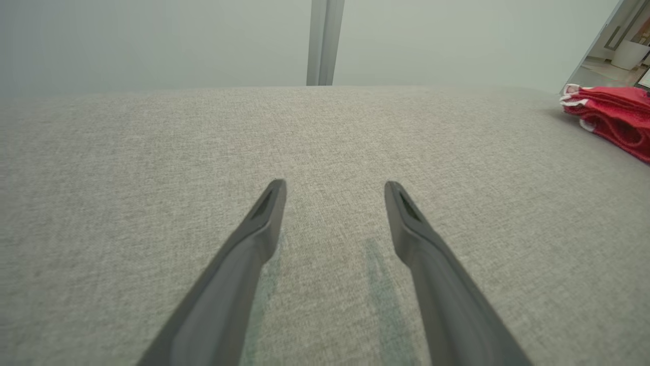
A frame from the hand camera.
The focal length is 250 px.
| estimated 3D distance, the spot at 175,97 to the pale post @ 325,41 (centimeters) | 43.6 |
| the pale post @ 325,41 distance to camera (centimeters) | 57.0 |
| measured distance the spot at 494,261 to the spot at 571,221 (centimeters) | 8.2 |
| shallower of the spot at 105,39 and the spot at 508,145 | spot at 508,145 |
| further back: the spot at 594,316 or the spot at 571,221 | spot at 571,221 |
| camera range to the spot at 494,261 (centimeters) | 12.5 |
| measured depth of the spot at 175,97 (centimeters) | 23.4 |
